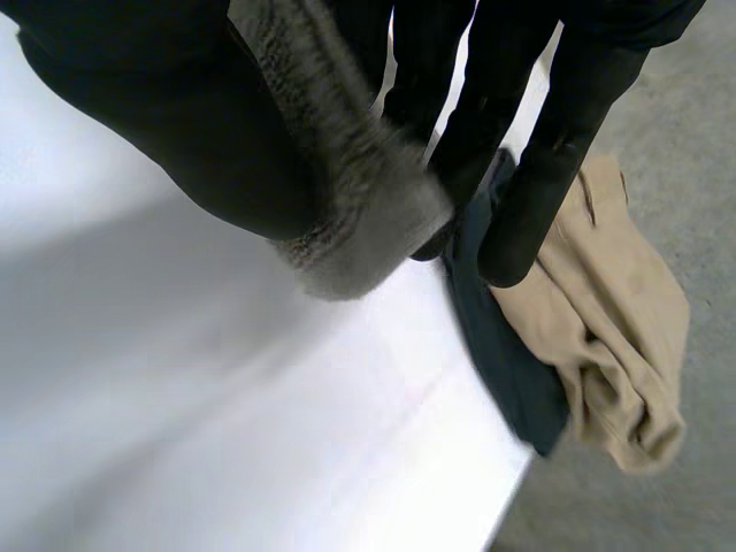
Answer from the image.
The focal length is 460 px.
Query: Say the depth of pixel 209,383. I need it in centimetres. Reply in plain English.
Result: From the lens, pixel 209,383 is about 23.7cm away.
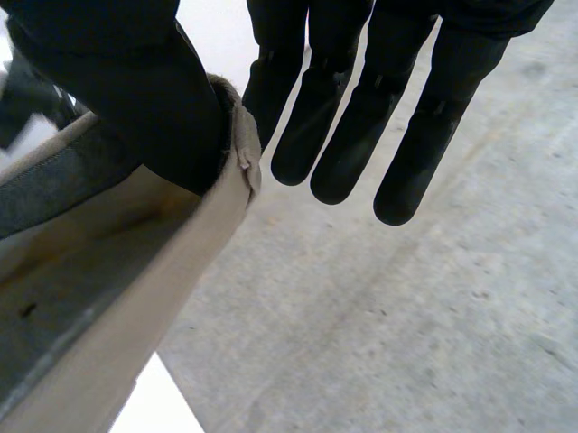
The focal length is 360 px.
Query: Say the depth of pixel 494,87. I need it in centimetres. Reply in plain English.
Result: From the lens, pixel 494,87 is about 79.4cm away.
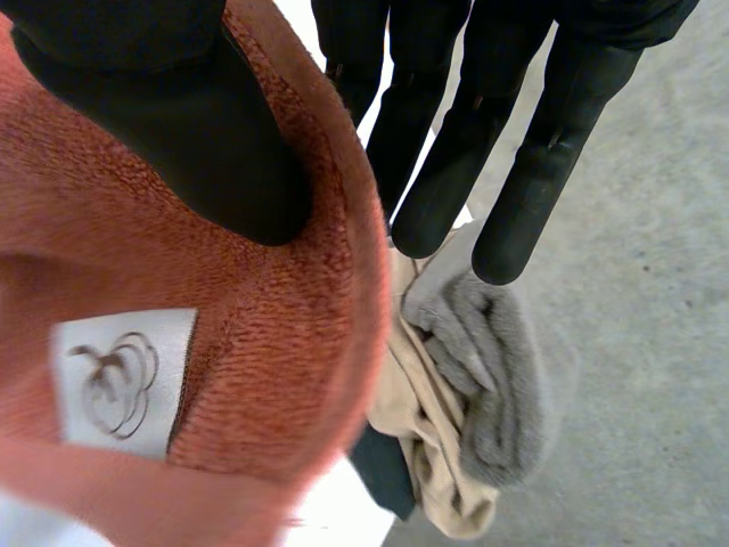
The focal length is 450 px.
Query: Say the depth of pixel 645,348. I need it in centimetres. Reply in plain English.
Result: From the lens, pixel 645,348 is about 67.8cm away.
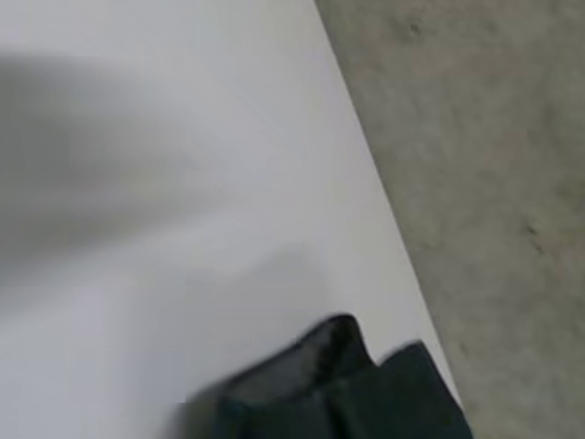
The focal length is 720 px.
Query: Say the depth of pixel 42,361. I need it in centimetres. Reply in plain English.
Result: From the lens, pixel 42,361 is about 23.1cm away.
